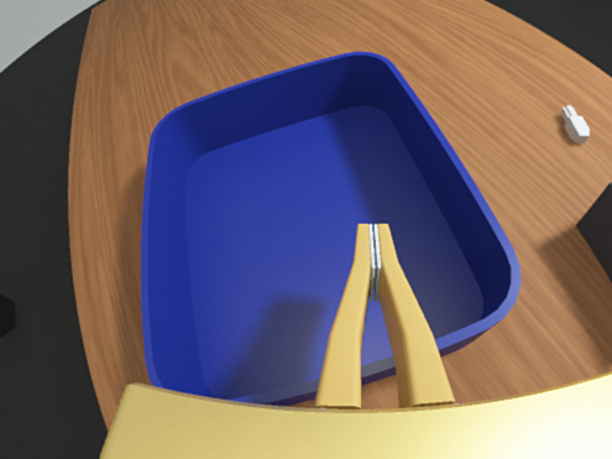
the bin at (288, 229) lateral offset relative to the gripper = 5.2 cm left
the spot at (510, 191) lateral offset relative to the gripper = 10.4 cm right
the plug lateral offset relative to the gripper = 17.7 cm right
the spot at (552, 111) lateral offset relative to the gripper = 17.2 cm right
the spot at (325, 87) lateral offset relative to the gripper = 3.0 cm left
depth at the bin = 22.8 cm
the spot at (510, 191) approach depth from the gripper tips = 7.1 cm
